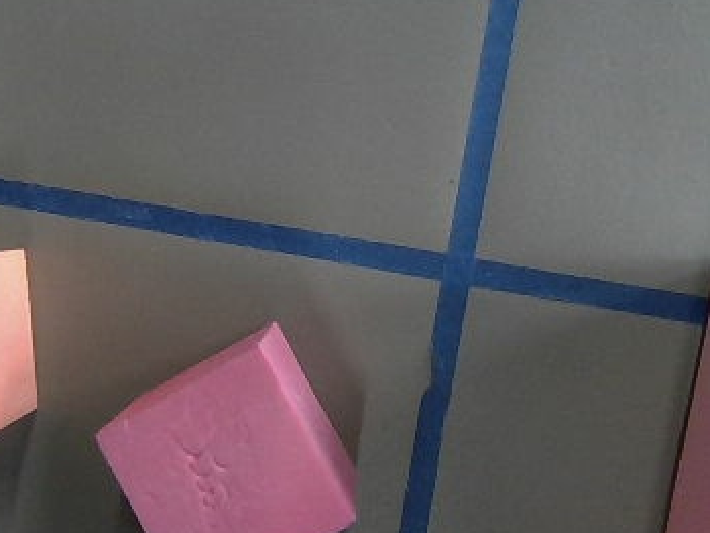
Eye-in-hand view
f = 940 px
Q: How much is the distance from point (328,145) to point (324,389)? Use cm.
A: 9.0 centimetres
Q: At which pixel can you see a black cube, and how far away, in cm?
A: This photo doesn't show any black cube.
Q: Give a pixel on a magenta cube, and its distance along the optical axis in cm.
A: (226,462), 29.3 centimetres
